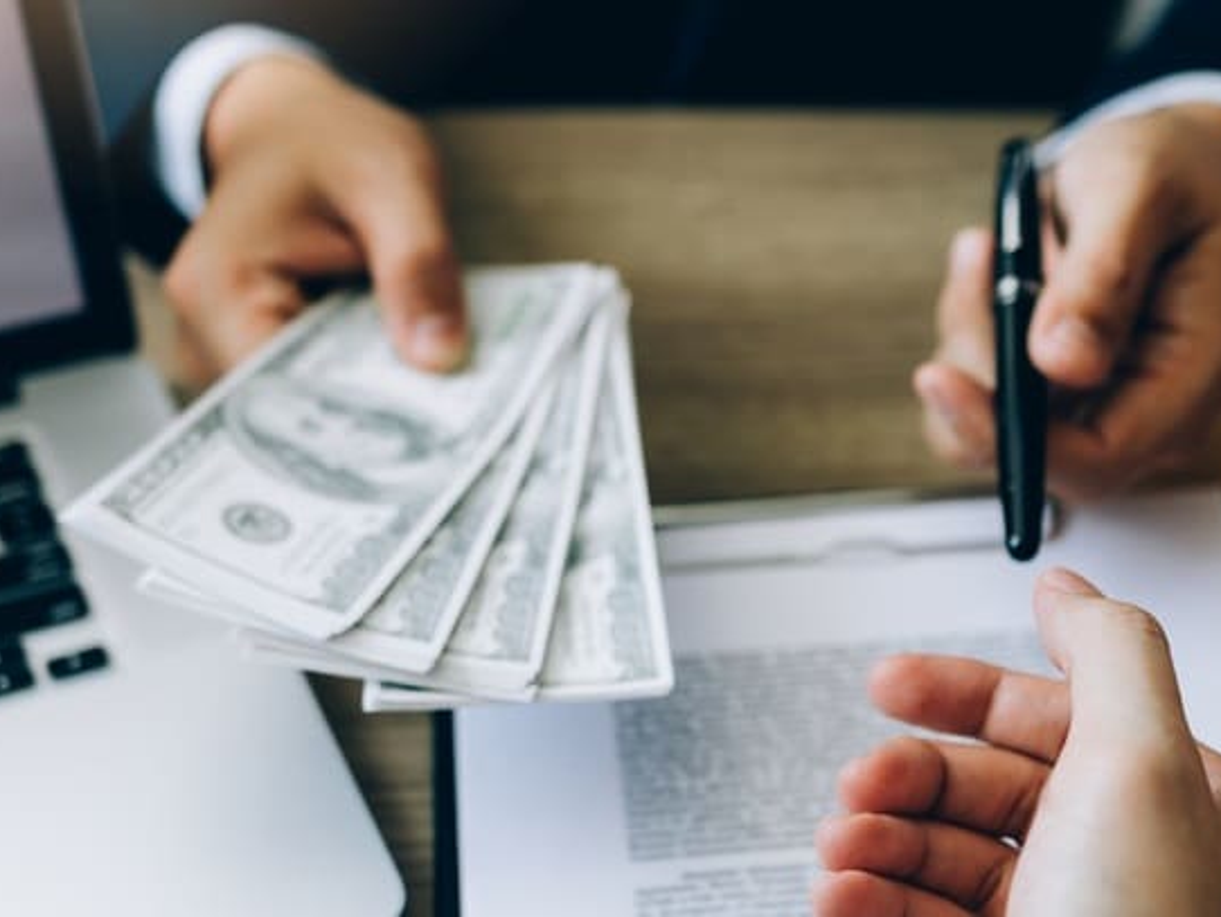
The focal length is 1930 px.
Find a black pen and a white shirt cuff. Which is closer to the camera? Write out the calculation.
Black pen: pixel (1014, 354), depth ≈ 57.8 cm
White shirt cuff: pixel (1215, 95), depth ≈ 69.4 cm
Depths: 57.8 < 69.4
Closer: black pen
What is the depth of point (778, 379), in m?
0.662
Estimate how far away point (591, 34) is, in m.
0.863
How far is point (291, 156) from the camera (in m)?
0.643
